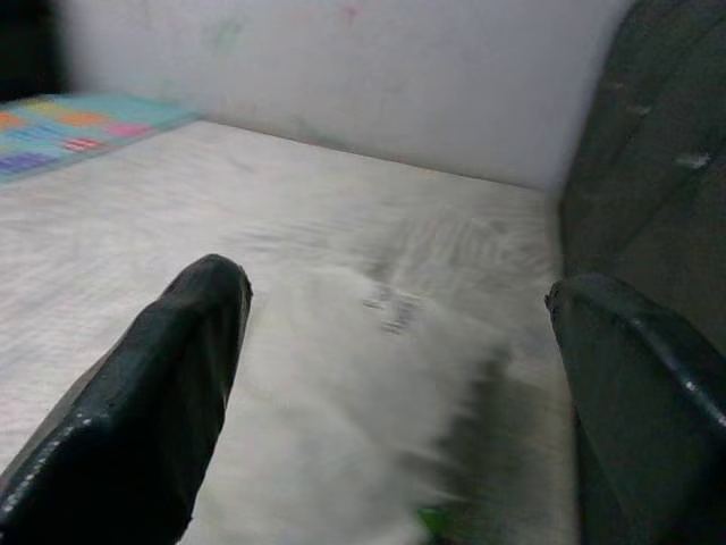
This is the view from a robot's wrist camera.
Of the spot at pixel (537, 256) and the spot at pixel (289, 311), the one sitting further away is the spot at pixel (537, 256).
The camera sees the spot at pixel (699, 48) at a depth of 21.8 inches.
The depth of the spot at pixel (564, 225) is 40.8 inches.
